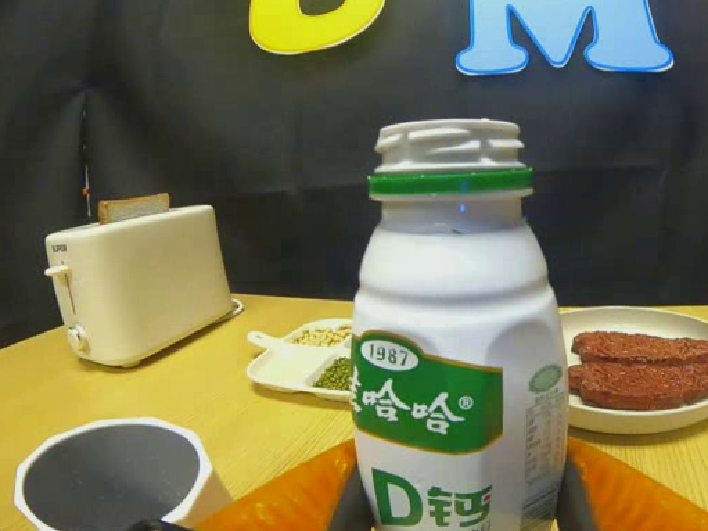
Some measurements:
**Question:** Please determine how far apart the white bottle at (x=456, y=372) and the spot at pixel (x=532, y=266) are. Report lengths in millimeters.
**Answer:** Approx. 31 millimeters

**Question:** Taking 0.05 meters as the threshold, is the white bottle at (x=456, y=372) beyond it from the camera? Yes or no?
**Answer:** Yes

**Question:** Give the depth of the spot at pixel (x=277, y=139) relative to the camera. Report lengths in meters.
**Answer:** Approx. 0.851 meters

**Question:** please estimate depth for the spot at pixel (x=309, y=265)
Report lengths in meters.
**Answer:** Approx. 0.879 meters

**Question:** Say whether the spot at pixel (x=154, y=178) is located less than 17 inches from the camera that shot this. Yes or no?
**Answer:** No

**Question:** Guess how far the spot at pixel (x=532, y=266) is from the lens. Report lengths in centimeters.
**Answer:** Approx. 9.4 centimeters

